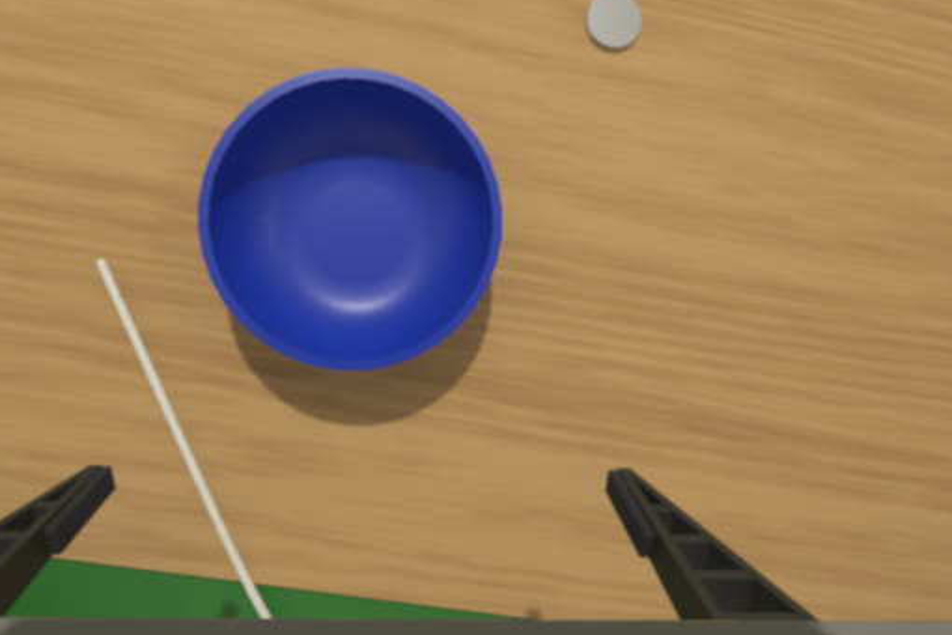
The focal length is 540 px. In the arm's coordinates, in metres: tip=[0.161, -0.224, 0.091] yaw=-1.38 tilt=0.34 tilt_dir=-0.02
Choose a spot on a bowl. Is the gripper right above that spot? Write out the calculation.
Bowl: at (350, 219)
Where the gripper would land: (367, 404)
Gap right in the image: about -0.006 m
Gap up in the image: about 0.063 m
Image right, in the arm's axes = (cos(yaw), sin(yaw)) = (cos(-1.38), sin(-1.38)) = (0.190, -0.982)
Image up, in the arm's axes = (-sin(yaw), cos(yaw)) = (0.982, 0.190)
Move = gap right * image right + gap up * image up = -0.006 * (0.190, -0.982) + 0.063 * (0.982, 0.190) = (0.061, 0.018) m
Goal = tip + move = (0.161, -0.224) + (0.061, 0.018) = (0.222, -0.206) m
Distance to move = sqrt(0.061^2 + 0.018^2) = 0.064 m
Lined up (within 0.02 m)? 0.064 >= 0.02, so no
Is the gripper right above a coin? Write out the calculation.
Coin: at (613, 21)
Where the gripper would land: (367, 404)
Gap right in the image: about 0.085 m
Gap up in the image: about 0.136 m
Image right, in the arm's axes = (cos(yaw), sin(yaw)) = (cos(-1.38), sin(-1.38)) = (0.190, -0.982)
Image up, in the arm's axes = (-sin(yaw), cos(yaw)) = (0.982, 0.190)
Move = gap right * image right + gap up * image up = 0.085 * (0.190, -0.982) + 0.136 * (0.982, 0.190) = (0.150, -0.058) m
Goal = tip + move = (0.161, -0.224) + (0.150, -0.058) = (0.311, -0.282) m
Distance to move = sqrt(0.150^2 + (-0.058)^2) = 0.161 m
Lined up (within 0.02 m)? 0.161 >= 0.02, so no
